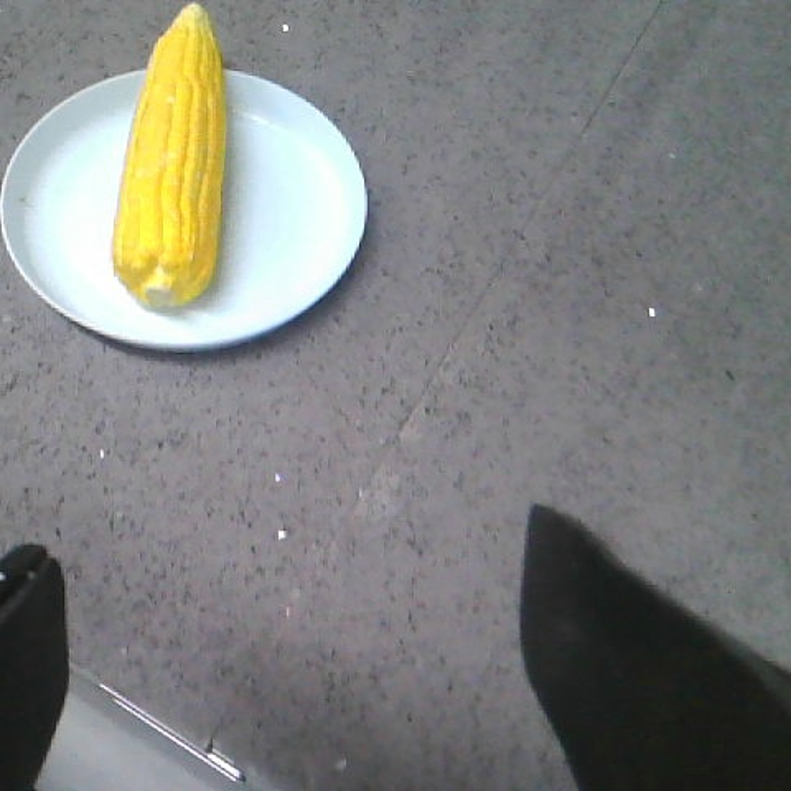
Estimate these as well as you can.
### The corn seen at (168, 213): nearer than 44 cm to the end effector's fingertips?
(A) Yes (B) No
A

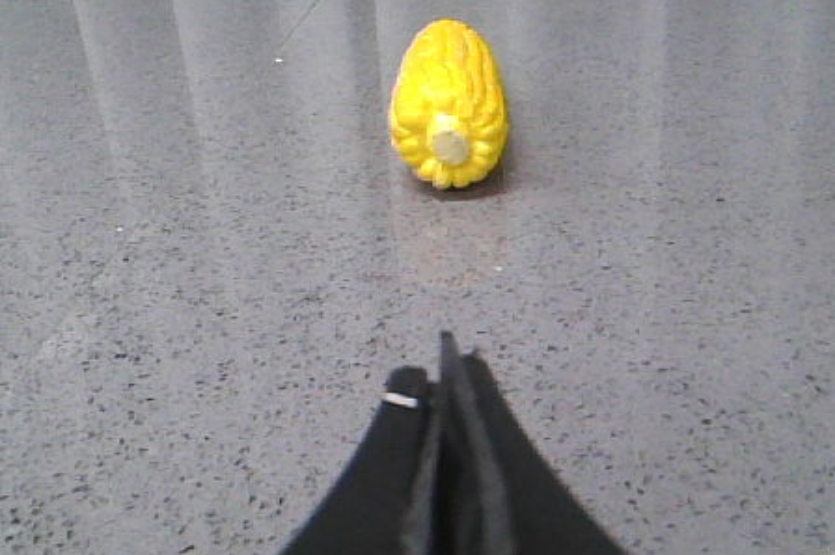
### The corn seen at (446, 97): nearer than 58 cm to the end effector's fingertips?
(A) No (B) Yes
B

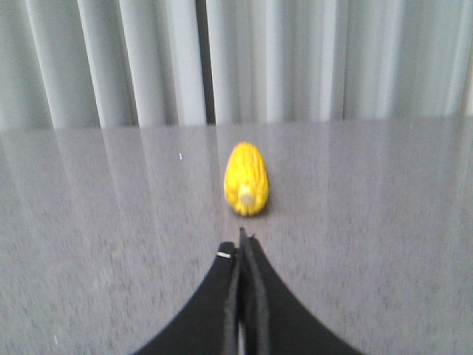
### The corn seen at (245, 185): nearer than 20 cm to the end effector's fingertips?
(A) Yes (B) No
B

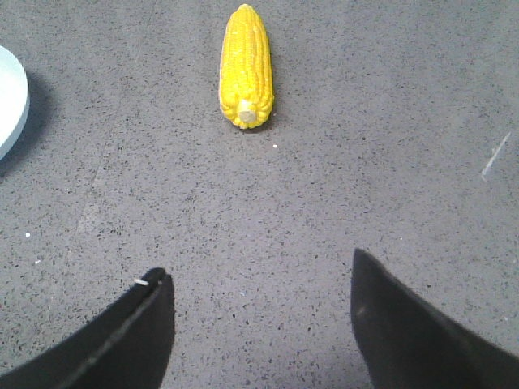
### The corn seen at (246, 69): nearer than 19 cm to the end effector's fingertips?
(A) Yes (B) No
B

